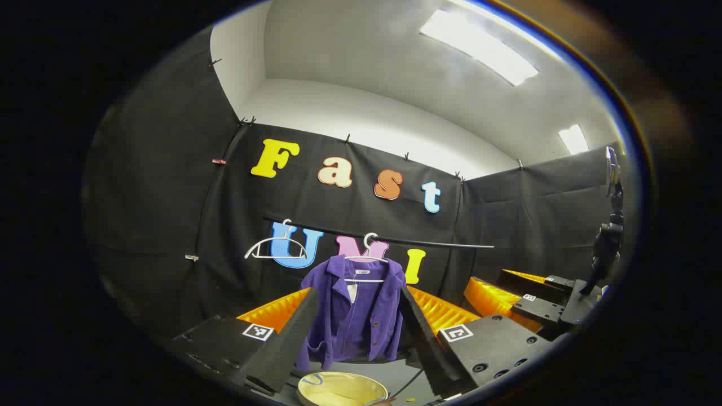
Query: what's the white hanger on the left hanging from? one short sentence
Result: It's hanging from the thin dark rod.
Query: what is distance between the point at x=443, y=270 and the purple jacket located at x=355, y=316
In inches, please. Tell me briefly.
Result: Somewhere around 36.3 inches.
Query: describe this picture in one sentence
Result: A fisheye view past black and orange gripper fingers shows a purple jacket on a white hanger, an empty hanger on a rod, a pale yellow bowl-like object below, and colourful letters on black curtains.
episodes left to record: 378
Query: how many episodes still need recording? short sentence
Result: There are 378 episodes left to record.
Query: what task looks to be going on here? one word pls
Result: Hanging
